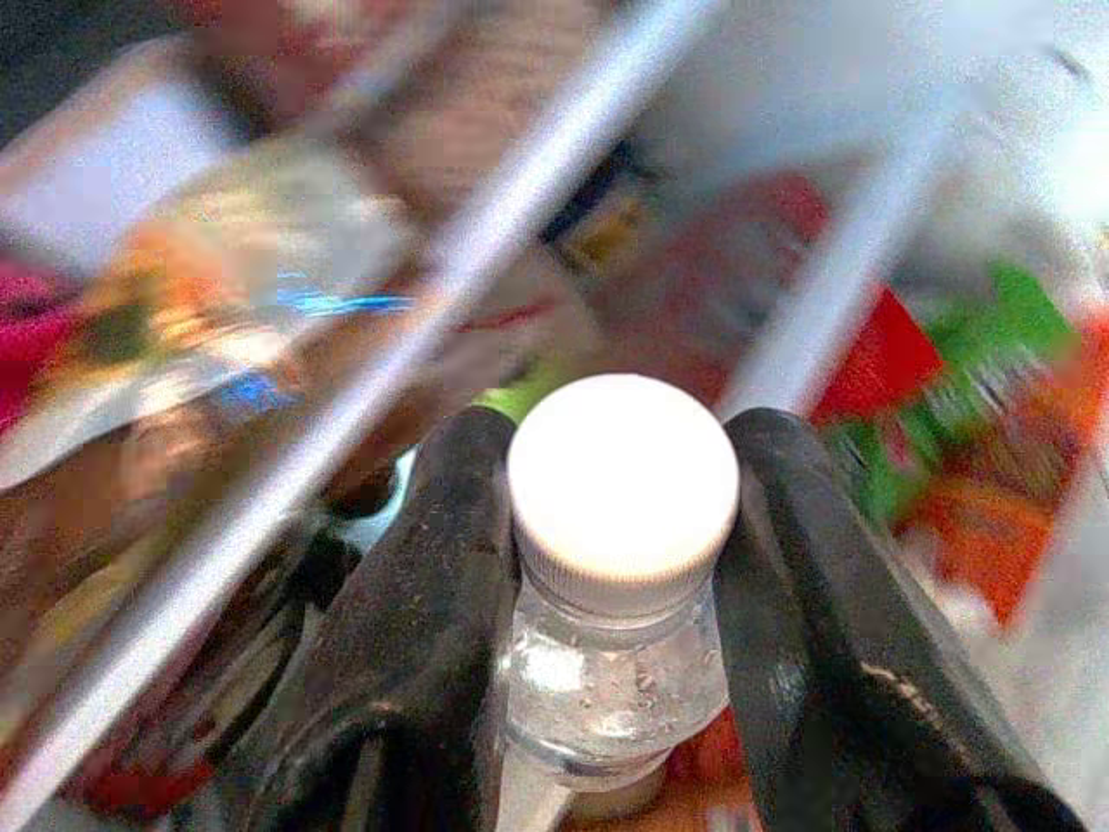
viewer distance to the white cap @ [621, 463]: 0.082 m.
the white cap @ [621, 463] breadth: 0.026 m.
